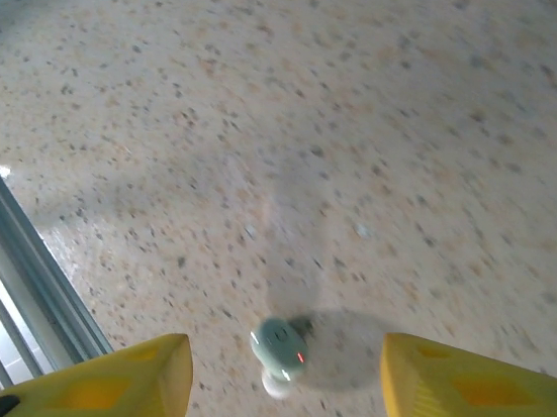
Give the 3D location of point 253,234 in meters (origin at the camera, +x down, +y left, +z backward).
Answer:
(0.010, 0.009, -0.146)

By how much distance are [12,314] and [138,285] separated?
0.102 m

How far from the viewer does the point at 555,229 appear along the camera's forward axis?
10.5cm

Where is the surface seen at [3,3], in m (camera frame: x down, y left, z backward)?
(-0.103, 0.138, -0.197)

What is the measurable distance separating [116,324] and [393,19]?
16.8cm

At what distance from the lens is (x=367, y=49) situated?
12.2 cm

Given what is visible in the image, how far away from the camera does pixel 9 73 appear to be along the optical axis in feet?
0.656

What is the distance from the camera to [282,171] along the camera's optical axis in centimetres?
13.8

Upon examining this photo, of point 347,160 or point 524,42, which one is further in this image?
point 347,160

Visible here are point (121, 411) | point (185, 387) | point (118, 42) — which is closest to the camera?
point (121, 411)

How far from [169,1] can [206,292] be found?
0.115 meters

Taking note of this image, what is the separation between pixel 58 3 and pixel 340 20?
5.41 inches

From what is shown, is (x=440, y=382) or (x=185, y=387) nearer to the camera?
(x=440, y=382)

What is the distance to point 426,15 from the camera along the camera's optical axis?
11.4 cm

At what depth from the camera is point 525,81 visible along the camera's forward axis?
105 millimetres

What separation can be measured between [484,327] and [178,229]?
114 mm

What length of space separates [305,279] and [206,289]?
43 mm

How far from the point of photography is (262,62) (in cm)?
13.8

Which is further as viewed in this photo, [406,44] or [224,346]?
[224,346]

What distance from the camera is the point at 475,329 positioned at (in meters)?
0.116

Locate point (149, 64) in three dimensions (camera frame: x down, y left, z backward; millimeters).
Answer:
(-59, 53, -160)

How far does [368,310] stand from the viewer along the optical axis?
129 mm

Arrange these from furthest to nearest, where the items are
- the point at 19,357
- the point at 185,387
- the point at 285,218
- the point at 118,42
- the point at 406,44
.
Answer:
the point at 19,357 → the point at 118,42 → the point at 285,218 → the point at 406,44 → the point at 185,387
